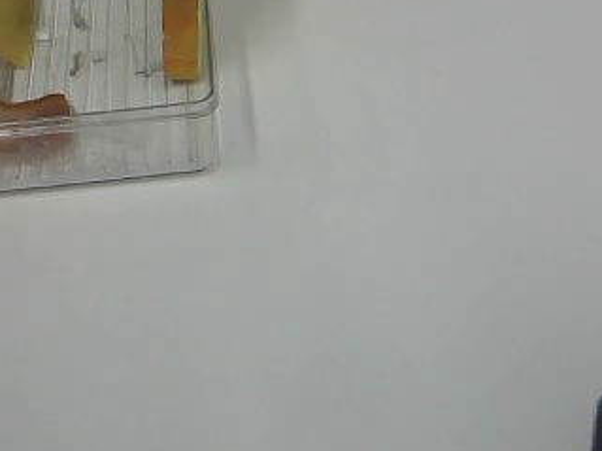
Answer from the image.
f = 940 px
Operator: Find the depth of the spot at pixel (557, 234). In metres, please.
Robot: around 0.431m
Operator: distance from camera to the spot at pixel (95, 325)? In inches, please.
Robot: around 15.9in
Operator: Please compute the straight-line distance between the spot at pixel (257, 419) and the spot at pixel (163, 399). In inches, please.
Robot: around 1.6in
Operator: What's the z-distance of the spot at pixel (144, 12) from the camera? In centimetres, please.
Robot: around 54.1cm
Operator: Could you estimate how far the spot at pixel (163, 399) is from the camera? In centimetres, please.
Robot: around 38.1cm
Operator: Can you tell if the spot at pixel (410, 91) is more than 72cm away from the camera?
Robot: nope
